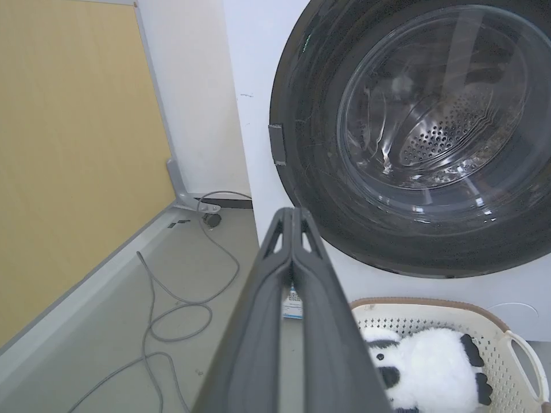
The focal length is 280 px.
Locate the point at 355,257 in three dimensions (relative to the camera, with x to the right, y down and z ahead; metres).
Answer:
(0.142, 0.092, 0.492)

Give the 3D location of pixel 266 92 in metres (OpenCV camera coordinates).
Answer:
(-0.014, -0.171, 0.418)

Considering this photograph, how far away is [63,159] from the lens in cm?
76.1

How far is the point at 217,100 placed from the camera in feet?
3.336

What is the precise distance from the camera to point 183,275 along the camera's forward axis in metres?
0.936

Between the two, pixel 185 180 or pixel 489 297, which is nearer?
pixel 489 297

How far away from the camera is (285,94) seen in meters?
0.387

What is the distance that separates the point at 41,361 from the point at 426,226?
3.108 ft

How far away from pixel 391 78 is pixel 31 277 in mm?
915

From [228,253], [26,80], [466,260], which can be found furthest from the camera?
[228,253]

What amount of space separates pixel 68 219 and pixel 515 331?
1.114 meters

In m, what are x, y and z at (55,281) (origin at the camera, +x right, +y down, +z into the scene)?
(-0.584, 0.200, 0.782)

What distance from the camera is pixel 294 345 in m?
0.655

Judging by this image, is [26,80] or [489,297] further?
[26,80]

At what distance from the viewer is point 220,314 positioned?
0.775m

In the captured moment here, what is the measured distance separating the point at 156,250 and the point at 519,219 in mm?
1070

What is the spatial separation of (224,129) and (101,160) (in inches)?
16.29

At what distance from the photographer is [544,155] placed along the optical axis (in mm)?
368

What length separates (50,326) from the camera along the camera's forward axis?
0.776 metres

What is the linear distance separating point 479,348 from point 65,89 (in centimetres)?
111.0

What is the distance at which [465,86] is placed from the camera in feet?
1.254

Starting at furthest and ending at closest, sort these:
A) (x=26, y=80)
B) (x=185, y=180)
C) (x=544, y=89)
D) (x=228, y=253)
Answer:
1. (x=185, y=180)
2. (x=228, y=253)
3. (x=26, y=80)
4. (x=544, y=89)

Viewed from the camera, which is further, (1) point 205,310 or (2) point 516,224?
(1) point 205,310
